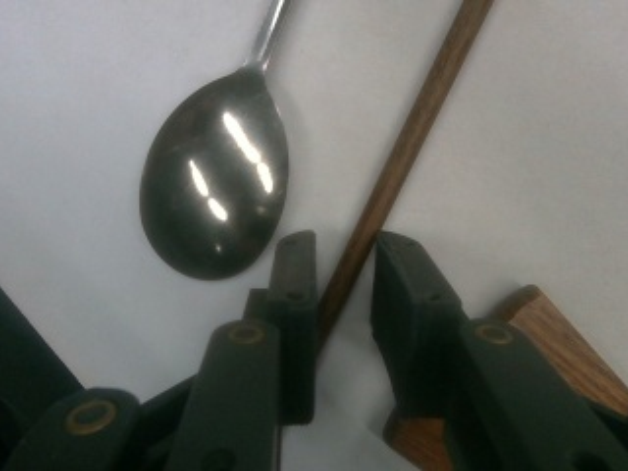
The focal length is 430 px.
estimated 3D distance, pixel (393, 36) to pixel (212, 40) - 2 inches
lens-to-pixel (393, 36) distance - 4 inches
pixel (617, 93) z distance from camera - 4 inches
